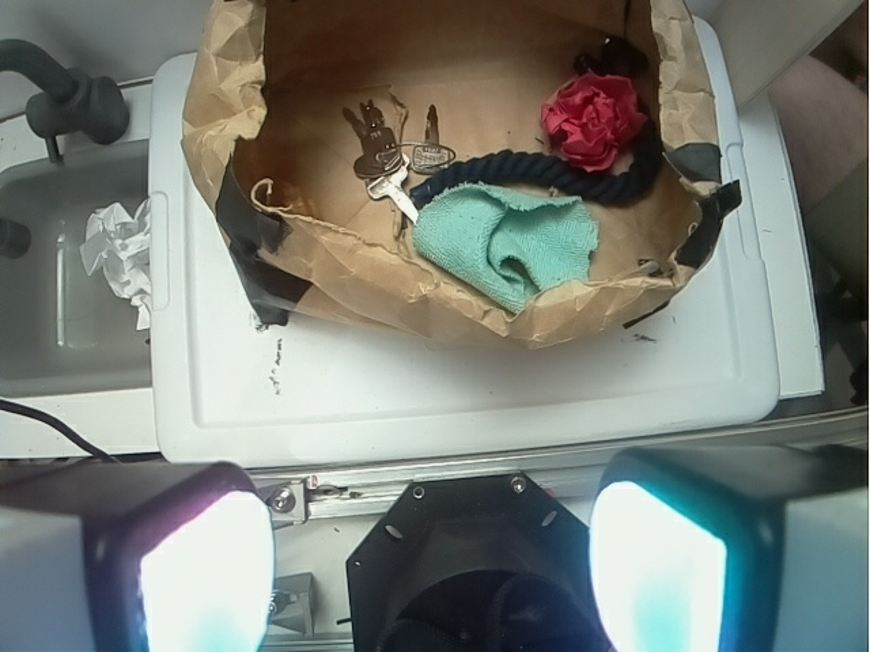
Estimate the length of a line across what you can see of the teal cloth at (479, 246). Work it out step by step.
True span ~ 11.2 cm
Endpoints: (412, 237), (590, 261)
Apparent span = sqrt((590 - 412)**2 + (261 - 237)**2) = 180 px
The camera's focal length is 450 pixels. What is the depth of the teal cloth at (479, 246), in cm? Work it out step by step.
Distance = focal length * true span / apparent span = 450 * 11.2 / 180 = 28.0 cm
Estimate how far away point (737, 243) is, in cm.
28.7
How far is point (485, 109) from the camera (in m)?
0.302
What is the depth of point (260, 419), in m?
0.287
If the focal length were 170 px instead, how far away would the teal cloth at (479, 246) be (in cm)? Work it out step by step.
Distance = focal length * true span / apparent span = 170 * 11.2 / 180 = 10.6 cm
